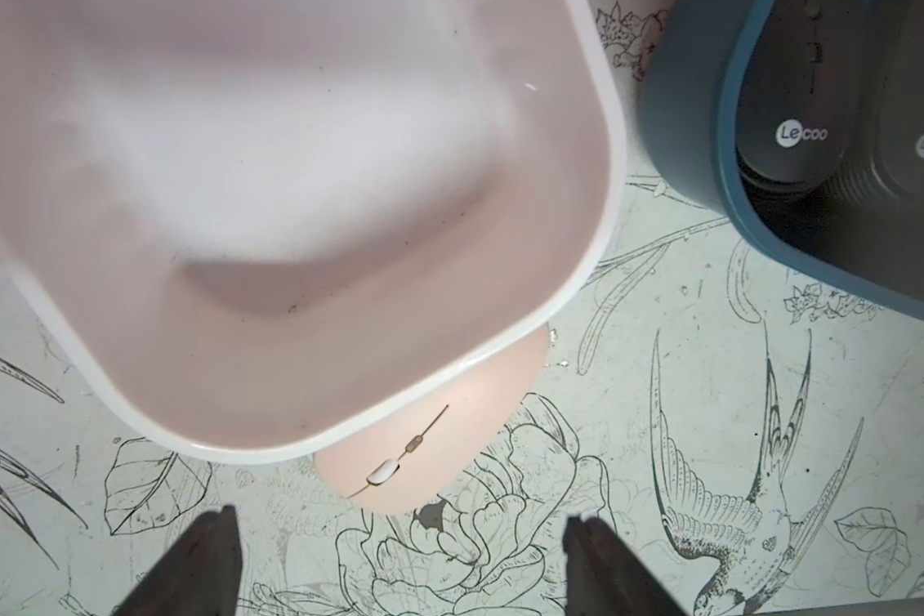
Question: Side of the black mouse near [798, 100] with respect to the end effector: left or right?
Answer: Right.

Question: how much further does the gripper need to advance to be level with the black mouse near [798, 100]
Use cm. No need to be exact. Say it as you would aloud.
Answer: Fourteen centimetres.

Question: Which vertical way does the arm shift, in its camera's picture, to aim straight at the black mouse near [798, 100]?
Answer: Up.

